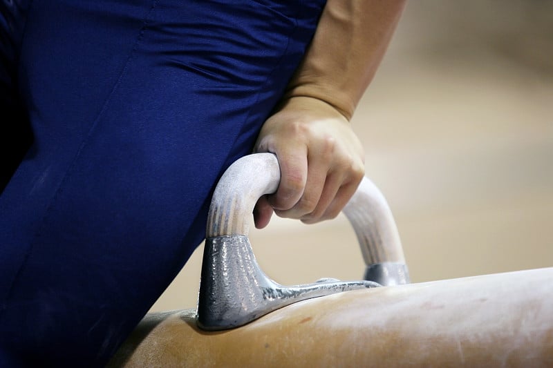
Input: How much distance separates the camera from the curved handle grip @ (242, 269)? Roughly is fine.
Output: 1.3 metres.
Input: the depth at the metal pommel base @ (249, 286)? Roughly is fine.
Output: 1.3 metres.
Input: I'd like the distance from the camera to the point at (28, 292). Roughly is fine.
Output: 1.3 metres.
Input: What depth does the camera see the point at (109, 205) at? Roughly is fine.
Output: 1.3 metres.
